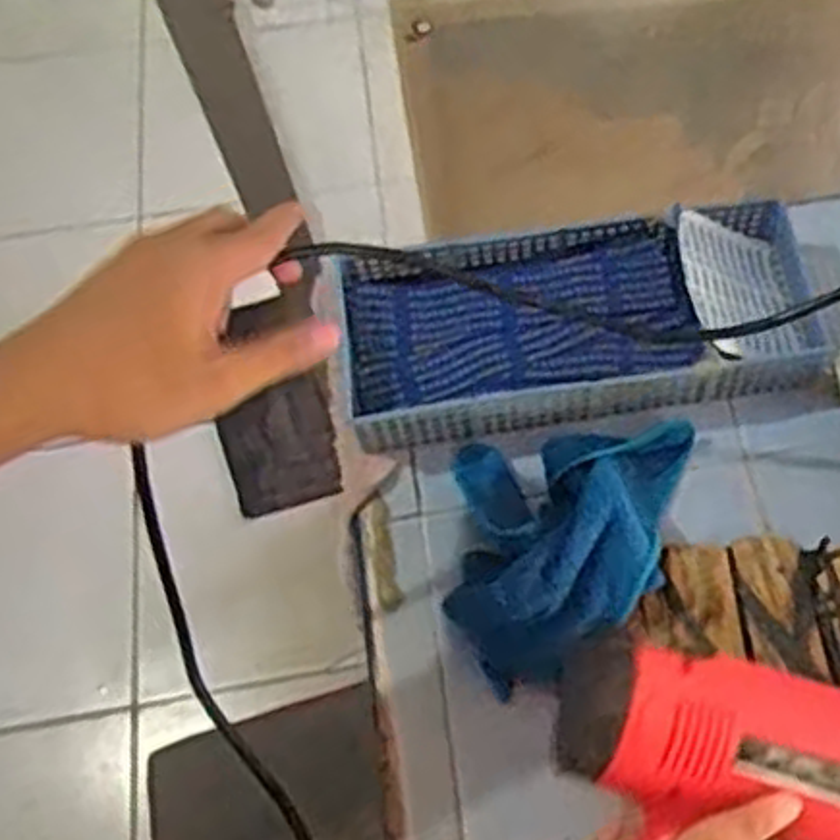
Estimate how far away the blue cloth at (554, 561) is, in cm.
61.9
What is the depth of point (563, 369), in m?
0.672
